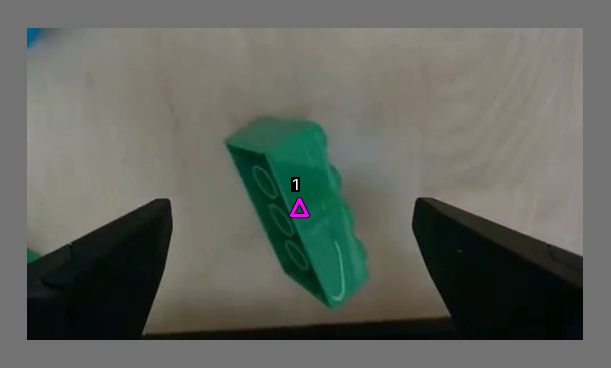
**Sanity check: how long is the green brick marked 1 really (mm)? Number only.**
70

